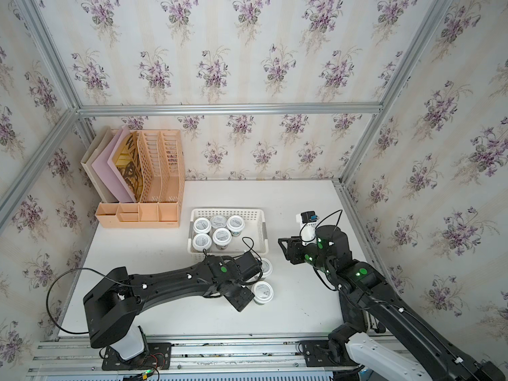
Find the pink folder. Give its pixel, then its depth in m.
(103, 164), 0.885 m
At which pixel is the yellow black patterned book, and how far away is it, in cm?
(126, 161), 99.5 cm
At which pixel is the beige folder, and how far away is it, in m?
(104, 137), 0.955 m
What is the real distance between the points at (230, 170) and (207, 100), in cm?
37.3
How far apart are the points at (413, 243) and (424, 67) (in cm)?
58.7
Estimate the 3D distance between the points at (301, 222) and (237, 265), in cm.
22.0
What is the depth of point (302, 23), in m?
0.79
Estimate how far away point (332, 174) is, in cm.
127.4
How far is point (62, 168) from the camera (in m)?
0.91
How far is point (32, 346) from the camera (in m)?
0.75
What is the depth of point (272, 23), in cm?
78.8
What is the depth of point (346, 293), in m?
0.53
